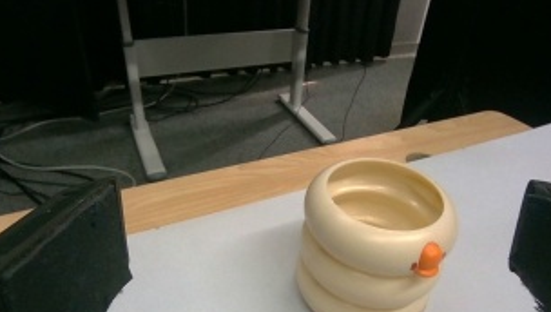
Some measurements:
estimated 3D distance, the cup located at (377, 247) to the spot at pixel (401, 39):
275.1 centimeters
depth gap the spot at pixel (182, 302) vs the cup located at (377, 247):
6.4 centimeters
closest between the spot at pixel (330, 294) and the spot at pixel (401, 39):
the spot at pixel (330, 294)
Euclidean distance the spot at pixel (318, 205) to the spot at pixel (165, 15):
164.6 centimeters
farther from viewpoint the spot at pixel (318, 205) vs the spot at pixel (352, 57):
the spot at pixel (352, 57)
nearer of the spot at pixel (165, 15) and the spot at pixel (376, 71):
the spot at pixel (165, 15)
